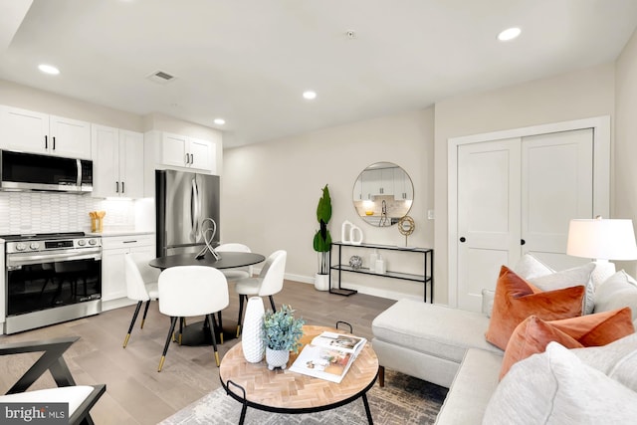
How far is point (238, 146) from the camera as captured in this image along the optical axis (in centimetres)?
644

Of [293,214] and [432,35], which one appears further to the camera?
[293,214]

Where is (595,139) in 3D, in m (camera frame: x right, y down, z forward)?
(2.61, -0.68, 2.97)

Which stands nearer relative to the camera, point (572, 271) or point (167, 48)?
point (572, 271)

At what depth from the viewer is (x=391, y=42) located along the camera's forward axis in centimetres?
256

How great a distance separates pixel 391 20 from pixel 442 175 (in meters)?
2.08

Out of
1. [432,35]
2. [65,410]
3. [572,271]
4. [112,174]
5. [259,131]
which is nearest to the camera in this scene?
[65,410]

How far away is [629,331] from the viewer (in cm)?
107

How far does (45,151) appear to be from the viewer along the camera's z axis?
139 inches

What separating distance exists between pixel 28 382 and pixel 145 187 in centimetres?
335

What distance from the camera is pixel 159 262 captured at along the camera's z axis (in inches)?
113

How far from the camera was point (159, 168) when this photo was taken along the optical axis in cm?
439

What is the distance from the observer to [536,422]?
650mm

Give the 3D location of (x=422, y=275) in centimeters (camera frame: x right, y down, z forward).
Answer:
(139, 84, 423)

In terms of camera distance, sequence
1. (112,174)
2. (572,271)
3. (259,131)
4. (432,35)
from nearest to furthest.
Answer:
(572,271), (432,35), (112,174), (259,131)

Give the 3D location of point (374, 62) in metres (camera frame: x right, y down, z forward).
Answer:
(0.52, -1.38, 2.90)

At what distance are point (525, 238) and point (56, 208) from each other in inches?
212

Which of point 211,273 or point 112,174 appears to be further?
point 112,174

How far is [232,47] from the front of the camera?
8.63 feet

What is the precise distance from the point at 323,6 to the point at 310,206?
3.52m

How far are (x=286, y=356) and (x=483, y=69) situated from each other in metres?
3.08

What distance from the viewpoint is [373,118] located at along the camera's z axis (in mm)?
4648

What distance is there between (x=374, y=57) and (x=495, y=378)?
2.55 meters
